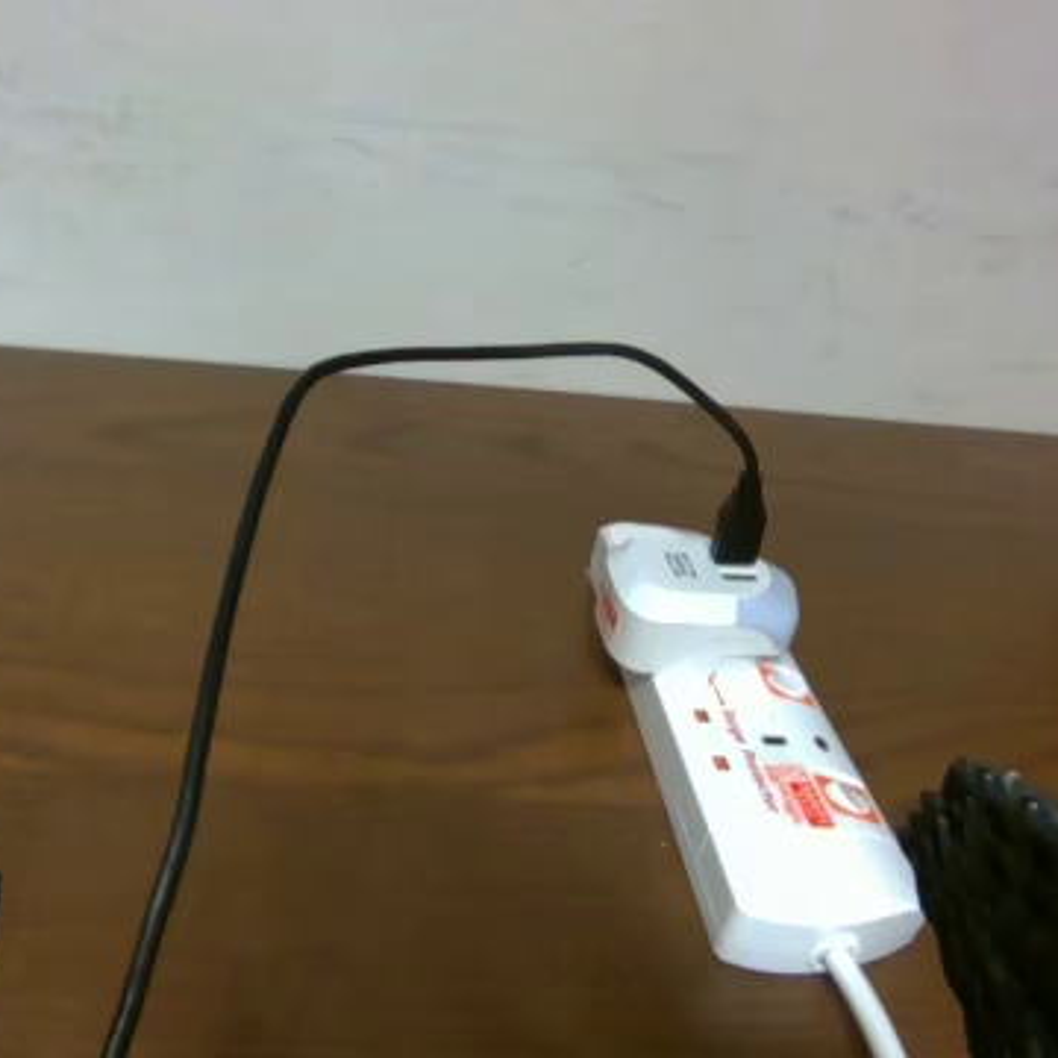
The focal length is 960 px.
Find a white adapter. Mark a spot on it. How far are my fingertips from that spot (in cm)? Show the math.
Where the fingertips would meet: pixel (415, 874), depth ≈ 9.5 cm
White adapter: pixel (800, 877), depth ≈ 27.2 cm
Ahead = object depth − fingertip depth = 27.2 − 9.5 = 17.7 cm
Right of the fingertips ≈ 11.0 cm
Down from the fingertips ≈ 6.7 cm
Straight-line distance = √(ahead² + right² + down²) = √(17.7² + 11.0² + 6.7²) = 21.9 cm
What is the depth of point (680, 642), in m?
0.340
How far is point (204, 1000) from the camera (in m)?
0.252
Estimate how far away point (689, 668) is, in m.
0.344
